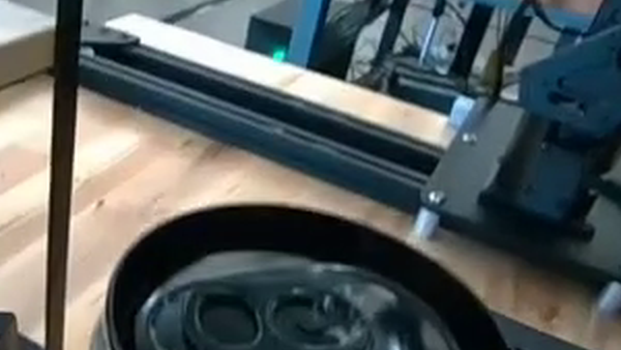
Let me know the depth of the point at 404,75. Measure in cm. No need to be exact.
Answer:
257
So how far away from us is the point at 255,50 in this picture in cm? No need to be exact.
Answer:
210
is the point at 572,255 closer than 21 centimeters to the camera
Answer:
no
From this vantage point, how far off is the point at 303,94 in cm? No need to be exact.
Answer:
60
Tell me which of the point at 313,117 and the point at 259,218 is more distant from the lens.
Answer:
point at 313,117
Guess how far the point at 408,197 is from the lens. Measure in cm. No need to be exact.
Answer:
46
